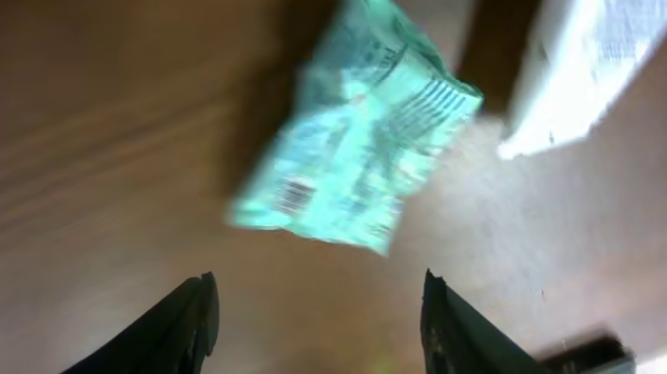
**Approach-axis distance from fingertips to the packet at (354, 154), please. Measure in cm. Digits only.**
9.0

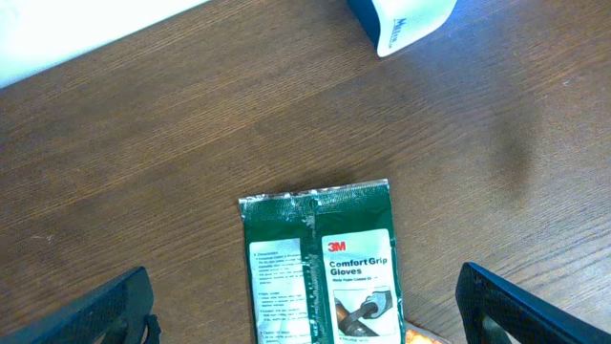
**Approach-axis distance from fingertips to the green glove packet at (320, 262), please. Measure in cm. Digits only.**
14.5

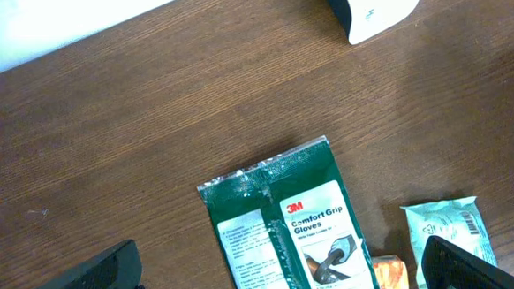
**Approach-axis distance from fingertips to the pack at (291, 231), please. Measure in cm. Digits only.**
14.2

